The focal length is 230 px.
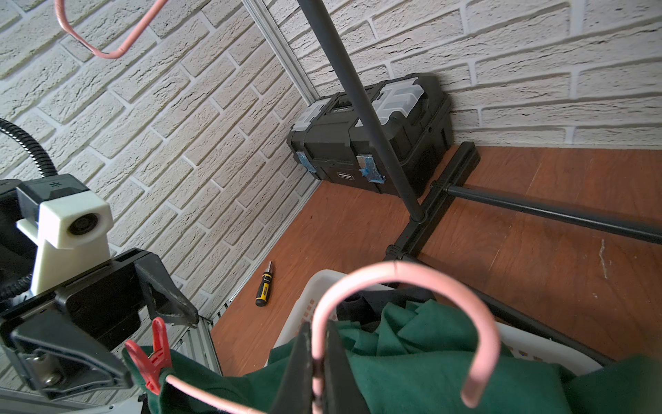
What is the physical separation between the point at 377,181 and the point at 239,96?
1.520 feet

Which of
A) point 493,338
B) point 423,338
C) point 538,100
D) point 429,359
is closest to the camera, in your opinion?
point 493,338

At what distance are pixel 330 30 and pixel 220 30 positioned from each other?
523 millimetres

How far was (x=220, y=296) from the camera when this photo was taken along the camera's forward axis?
0.747 metres

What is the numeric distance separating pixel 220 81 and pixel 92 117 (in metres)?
0.291

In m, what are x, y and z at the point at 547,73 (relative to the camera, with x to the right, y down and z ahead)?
(0.356, -0.188, 0.361)

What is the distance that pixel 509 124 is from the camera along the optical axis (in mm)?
452

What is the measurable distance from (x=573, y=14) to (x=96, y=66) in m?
0.829

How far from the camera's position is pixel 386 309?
0.250m

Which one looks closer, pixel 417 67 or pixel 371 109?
pixel 371 109

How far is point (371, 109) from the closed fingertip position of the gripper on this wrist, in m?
0.278

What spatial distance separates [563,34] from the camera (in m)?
0.320

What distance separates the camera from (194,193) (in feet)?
2.134

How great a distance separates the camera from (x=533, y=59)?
1.182ft

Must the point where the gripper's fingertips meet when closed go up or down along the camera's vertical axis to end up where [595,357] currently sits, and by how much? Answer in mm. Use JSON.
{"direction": "down", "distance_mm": 95}

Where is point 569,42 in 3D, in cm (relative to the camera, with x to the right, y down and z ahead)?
(34.9, -20.8, 32.3)

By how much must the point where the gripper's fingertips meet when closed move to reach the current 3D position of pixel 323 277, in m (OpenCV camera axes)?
(0.007, 0.068, 0.305)

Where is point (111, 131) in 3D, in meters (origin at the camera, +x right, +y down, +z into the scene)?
(-0.471, -0.151, 0.525)

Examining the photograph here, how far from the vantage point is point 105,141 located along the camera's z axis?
1.713ft

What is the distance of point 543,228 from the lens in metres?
0.349

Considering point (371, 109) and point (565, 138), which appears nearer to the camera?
point (371, 109)

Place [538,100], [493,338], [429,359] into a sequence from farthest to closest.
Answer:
[538,100] > [429,359] > [493,338]

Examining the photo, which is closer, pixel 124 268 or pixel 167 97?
pixel 124 268

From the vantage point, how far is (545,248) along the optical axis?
1.092 ft

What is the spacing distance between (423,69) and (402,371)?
1.719 ft

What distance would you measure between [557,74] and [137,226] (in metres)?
0.888

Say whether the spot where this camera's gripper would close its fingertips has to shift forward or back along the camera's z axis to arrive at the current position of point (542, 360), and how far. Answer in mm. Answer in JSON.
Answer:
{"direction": "forward", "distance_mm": 112}
